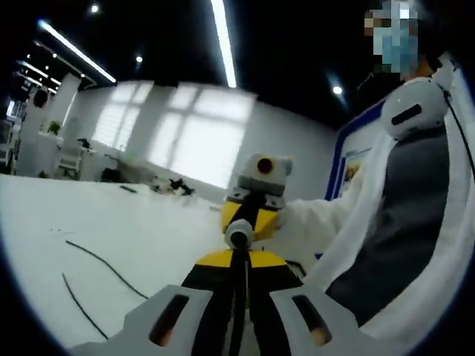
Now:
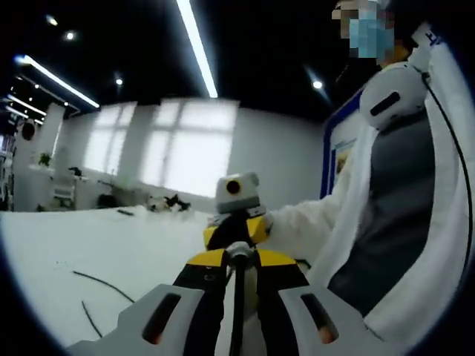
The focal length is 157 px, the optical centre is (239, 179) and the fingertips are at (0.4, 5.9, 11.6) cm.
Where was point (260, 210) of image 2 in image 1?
[278, 202]
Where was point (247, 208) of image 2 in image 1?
[268, 193]
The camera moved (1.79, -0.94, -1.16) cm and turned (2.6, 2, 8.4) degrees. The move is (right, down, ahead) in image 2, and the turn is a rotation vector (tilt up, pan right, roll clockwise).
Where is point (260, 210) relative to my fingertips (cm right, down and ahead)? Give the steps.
In image 1: (278, 202)
Lens distortion: too large to triangulate
Estimated depth ≈ 24.0 cm
Right of the camera = (x − centre x) × depth / focal length = (260 − 239) × 24.0 / 157 = 3.2 cm
Down from the camera = (y − centre y) × depth / focal length = (210 − 179) × 24.0 / 157 = 4.7 cm
Offset = (right, down, depth) − fingertips = (3.2, 4.7, 24.0) − (0.4, 5.9, 11.6) = (2.8, -1.2, 12.4) cm
Would closing now pinch that exact spot? no
